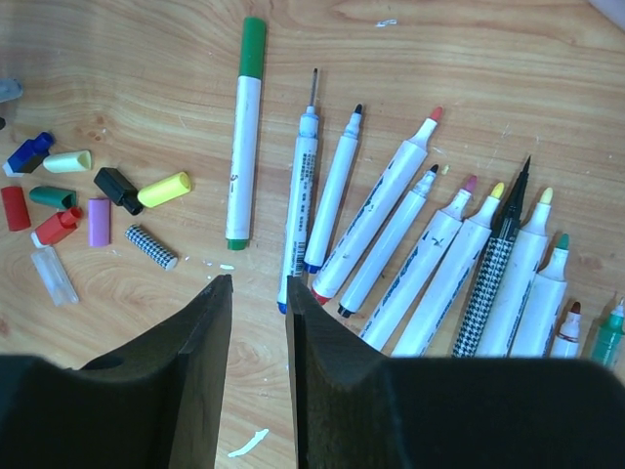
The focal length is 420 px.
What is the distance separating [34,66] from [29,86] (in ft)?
0.044

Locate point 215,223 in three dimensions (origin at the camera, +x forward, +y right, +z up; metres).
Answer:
(0.239, -0.057, 0.007)

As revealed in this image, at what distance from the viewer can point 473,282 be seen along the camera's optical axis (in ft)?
0.677

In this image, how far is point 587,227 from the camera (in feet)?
0.632

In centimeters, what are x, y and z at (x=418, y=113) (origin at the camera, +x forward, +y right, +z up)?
(20.6, 5.0, 5.8)

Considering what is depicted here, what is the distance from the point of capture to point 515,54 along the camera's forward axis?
0.633 feet

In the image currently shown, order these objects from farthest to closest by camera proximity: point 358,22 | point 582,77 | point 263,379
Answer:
point 263,379
point 358,22
point 582,77

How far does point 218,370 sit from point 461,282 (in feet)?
0.425

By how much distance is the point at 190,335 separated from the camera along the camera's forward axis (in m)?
0.090

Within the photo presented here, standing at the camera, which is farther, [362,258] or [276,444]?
[276,444]

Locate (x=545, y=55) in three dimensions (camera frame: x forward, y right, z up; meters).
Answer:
(0.190, 0.101, 0.078)

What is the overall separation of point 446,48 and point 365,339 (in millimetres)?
145

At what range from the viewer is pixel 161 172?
0.807 feet

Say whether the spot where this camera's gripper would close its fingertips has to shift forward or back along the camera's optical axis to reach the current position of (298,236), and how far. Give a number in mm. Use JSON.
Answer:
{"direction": "forward", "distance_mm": 70}

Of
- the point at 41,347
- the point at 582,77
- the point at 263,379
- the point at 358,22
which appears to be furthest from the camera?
the point at 41,347

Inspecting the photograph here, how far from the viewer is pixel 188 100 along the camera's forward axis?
0.237 m

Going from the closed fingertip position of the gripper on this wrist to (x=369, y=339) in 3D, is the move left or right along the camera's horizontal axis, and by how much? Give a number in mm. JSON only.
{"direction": "right", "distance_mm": 48}

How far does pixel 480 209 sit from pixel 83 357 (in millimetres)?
264

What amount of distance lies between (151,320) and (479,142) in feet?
0.691

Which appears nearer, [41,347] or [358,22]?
[358,22]

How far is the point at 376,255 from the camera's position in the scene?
8.27 inches

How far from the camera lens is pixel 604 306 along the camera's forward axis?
194 mm

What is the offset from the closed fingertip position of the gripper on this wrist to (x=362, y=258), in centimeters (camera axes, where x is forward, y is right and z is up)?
(7.2, 4.5, 0.6)

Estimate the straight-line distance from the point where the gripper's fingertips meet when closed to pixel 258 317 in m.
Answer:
0.095

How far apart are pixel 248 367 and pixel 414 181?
0.139 meters

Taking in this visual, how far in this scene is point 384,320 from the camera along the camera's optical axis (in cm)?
21.2

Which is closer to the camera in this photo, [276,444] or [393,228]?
[393,228]
